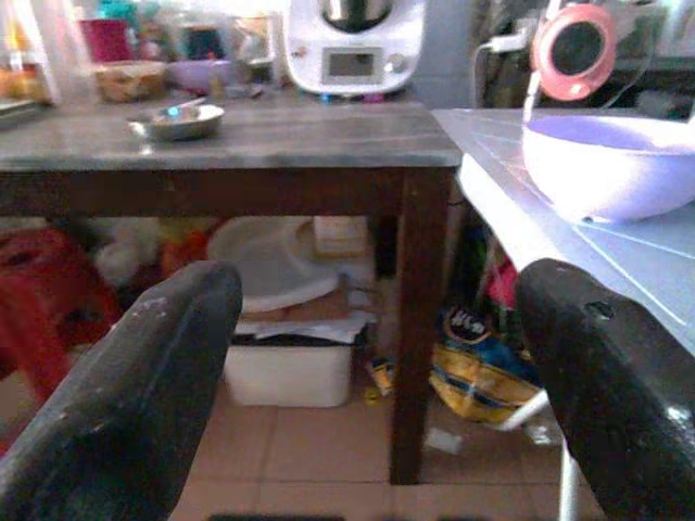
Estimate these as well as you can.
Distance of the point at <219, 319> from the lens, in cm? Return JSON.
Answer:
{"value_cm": 8.7}
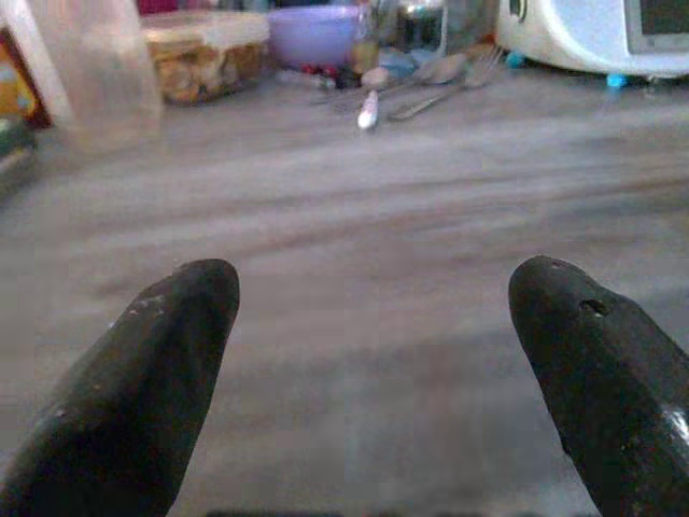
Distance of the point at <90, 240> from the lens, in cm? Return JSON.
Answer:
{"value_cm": 21.9}
